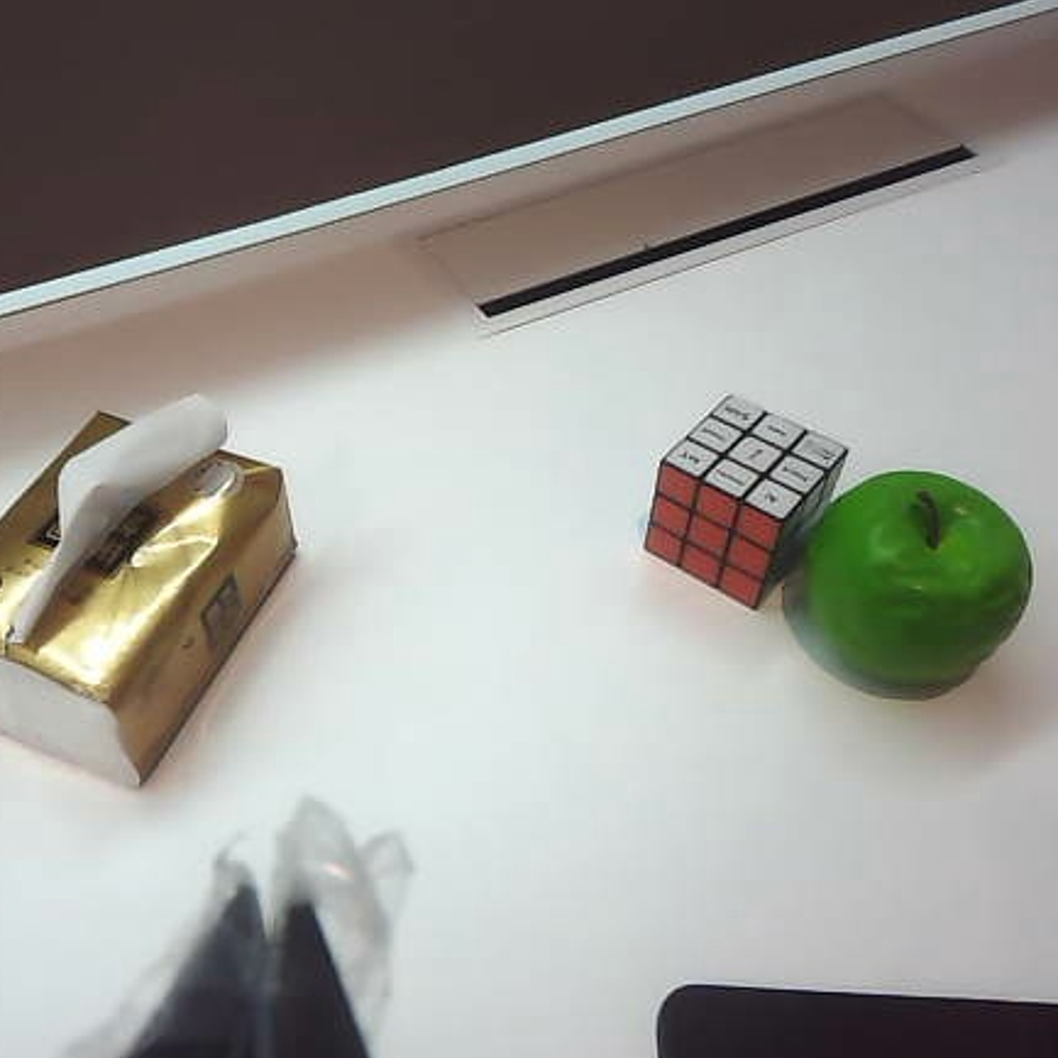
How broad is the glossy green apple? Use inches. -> The physical width of the glossy green apple comes out to 3.3in.
